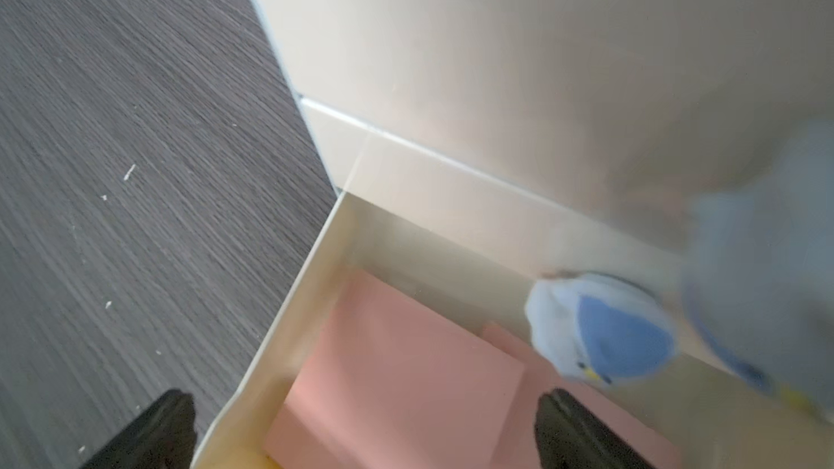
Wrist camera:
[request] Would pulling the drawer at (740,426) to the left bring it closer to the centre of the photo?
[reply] yes
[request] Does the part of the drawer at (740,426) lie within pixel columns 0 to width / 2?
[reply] no
